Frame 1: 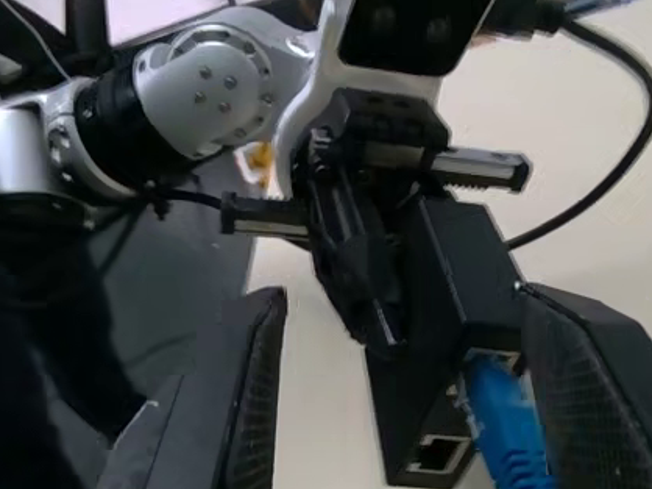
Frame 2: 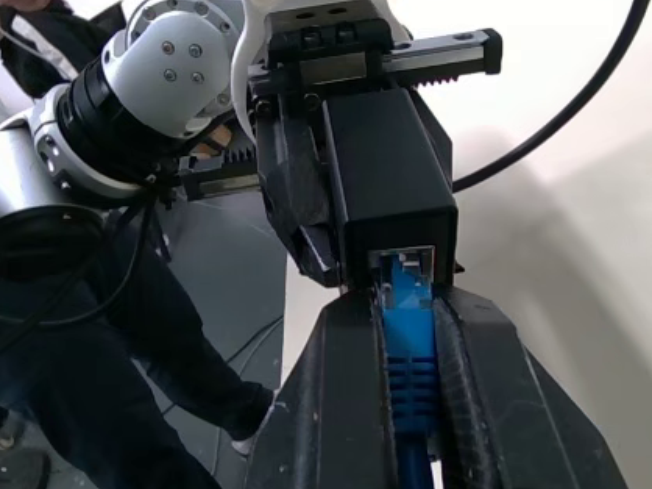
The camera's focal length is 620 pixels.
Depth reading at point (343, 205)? 10.2 cm
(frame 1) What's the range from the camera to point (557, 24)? 19.7 cm
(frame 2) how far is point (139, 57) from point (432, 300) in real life 20.4 cm
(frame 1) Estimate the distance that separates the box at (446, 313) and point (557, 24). 12.6 cm
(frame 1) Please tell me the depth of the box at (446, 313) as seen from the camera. 11.9 cm
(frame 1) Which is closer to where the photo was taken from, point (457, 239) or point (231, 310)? point (231, 310)
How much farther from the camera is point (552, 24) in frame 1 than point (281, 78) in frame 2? 4.1 cm
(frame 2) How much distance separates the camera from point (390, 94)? 12.8 cm
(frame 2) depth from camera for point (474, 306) 8.3 cm
